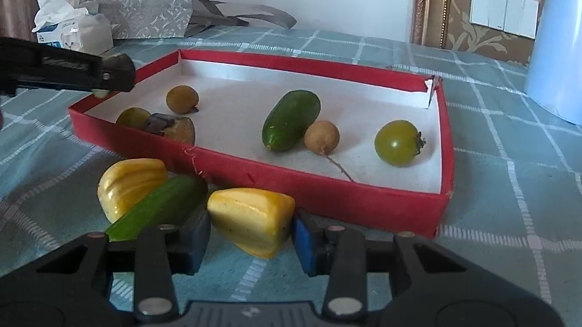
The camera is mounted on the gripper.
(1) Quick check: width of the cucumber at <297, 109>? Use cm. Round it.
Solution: 3 cm, roughly.
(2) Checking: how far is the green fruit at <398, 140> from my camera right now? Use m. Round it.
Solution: Around 0.21 m.
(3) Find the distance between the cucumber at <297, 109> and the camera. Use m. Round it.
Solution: The cucumber at <297, 109> sits about 0.26 m away.
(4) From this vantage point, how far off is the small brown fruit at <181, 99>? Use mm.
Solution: I'd estimate 304 mm.
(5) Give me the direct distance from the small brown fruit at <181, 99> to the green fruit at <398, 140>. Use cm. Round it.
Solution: Looks like 20 cm.
